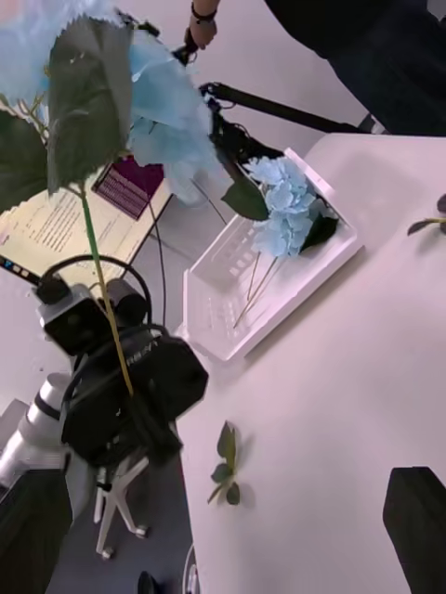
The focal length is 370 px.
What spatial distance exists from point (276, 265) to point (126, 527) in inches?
81.83

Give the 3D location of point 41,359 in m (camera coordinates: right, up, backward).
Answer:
(-1.136, -0.394, -2.332)

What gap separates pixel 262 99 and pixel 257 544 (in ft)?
3.698

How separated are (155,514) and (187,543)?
14.39 inches

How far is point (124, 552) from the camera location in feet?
6.624

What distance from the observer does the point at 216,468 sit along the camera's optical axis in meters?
0.601

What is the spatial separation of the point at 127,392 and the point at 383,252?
0.437 metres

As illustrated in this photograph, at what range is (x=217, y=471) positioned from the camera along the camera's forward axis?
0.595 metres

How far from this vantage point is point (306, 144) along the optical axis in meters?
2.189

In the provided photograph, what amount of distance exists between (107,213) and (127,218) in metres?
0.104

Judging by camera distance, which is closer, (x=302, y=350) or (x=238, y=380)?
(x=302, y=350)

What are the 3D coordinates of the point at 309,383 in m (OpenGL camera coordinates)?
(0.134, -0.126, -0.536)

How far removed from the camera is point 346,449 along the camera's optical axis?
43.4 centimetres

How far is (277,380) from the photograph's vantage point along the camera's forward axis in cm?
59.7

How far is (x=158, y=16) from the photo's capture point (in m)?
1.679

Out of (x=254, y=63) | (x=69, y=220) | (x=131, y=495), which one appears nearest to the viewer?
(x=69, y=220)

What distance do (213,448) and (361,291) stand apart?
370 millimetres

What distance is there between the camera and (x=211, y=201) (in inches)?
86.50

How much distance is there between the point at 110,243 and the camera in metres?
1.823

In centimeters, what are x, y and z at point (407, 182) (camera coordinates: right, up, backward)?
(30.1, 18.5, -57.7)

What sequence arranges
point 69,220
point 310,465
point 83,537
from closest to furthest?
point 310,465 < point 69,220 < point 83,537

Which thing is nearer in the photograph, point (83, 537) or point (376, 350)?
point (376, 350)

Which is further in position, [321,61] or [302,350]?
[321,61]
